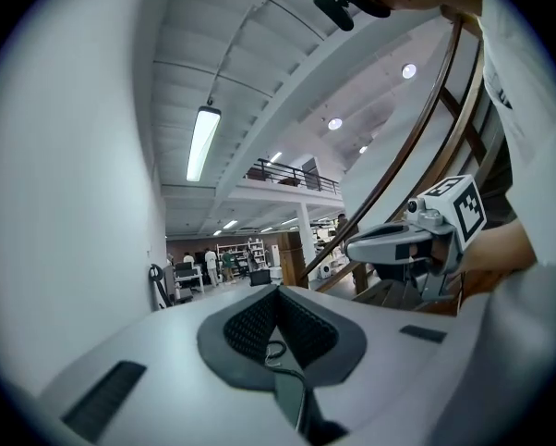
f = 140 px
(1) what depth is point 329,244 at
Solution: 0.93 metres
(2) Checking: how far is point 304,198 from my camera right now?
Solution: 4.49 metres
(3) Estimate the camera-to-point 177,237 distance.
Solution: 5.44 metres
